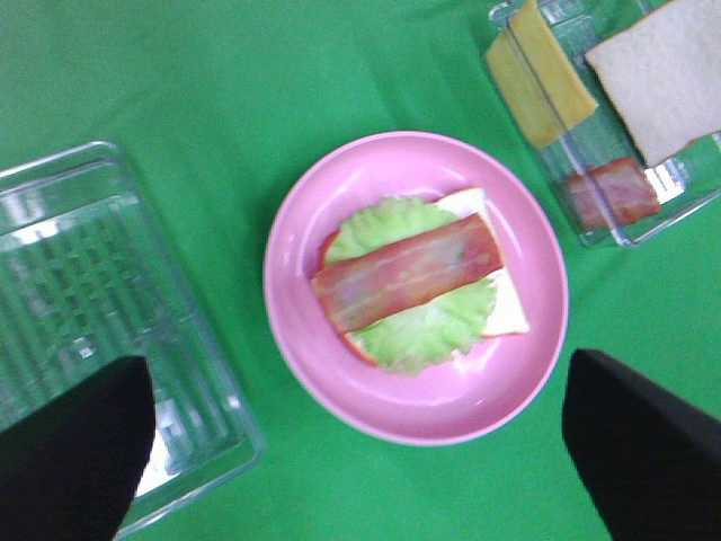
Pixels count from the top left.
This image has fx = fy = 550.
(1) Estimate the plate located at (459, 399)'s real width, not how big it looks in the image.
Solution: 21.0 centimeters, roughly.
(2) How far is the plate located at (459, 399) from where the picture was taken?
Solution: Somewhere near 37.8 centimeters.
